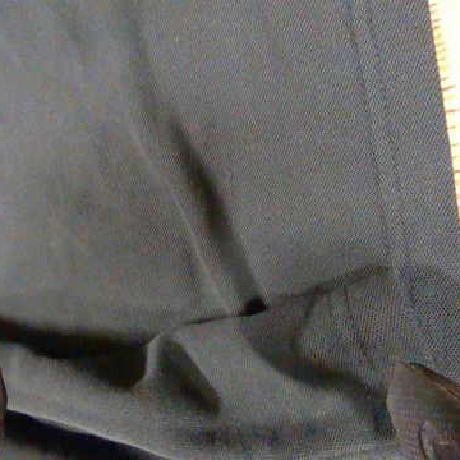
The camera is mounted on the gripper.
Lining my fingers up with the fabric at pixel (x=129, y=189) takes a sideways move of 3 cm left.
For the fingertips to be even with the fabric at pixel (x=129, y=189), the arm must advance 8 cm.
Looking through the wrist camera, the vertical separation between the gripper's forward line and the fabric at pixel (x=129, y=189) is 2 cm up.
